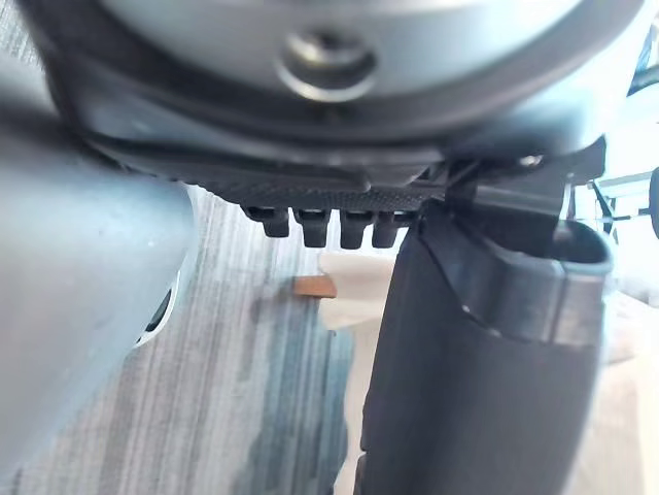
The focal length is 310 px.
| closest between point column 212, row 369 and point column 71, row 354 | point column 71, row 354 |
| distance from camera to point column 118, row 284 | 91 mm |
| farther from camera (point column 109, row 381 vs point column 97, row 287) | point column 109, row 381 |
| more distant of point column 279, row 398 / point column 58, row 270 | point column 279, row 398 |
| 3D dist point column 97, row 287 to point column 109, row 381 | 598 mm |
